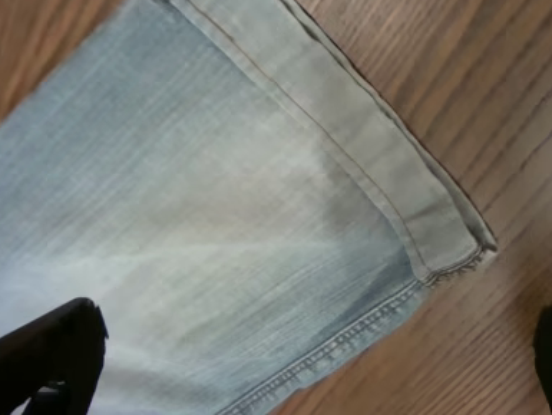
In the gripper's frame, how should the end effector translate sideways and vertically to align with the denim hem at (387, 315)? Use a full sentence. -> The sideways and vertical offset from the gripper's axis to the denim hem at (387, 315) is 3.5 cm right and 10.4 cm down.
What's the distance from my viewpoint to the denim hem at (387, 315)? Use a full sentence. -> The depth of the denim hem at (387, 315) is 24.1 cm.
